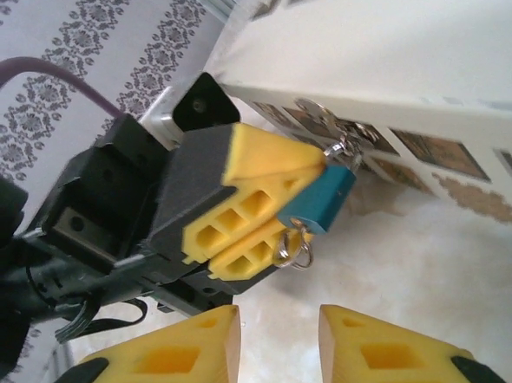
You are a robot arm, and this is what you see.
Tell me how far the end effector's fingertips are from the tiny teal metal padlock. 4.4 centimeters
